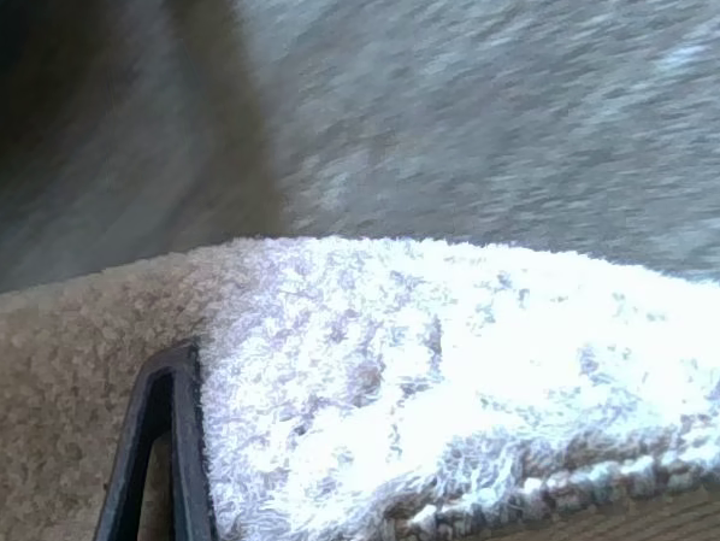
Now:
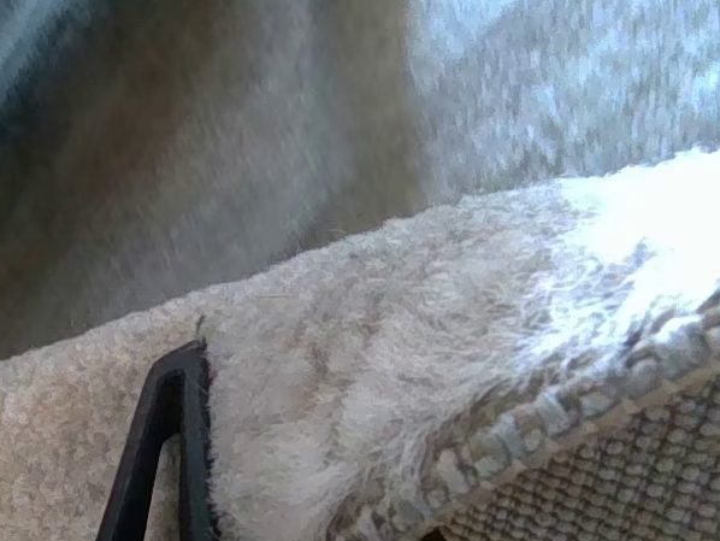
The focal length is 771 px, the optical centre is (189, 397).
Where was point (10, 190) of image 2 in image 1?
out of view
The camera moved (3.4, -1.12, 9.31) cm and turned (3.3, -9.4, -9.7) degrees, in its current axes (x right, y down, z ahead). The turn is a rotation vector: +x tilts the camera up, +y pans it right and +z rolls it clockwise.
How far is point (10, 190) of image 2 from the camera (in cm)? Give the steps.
Match in image 1: out of view, so can't triangulate
Depth ~ 46.7 cm
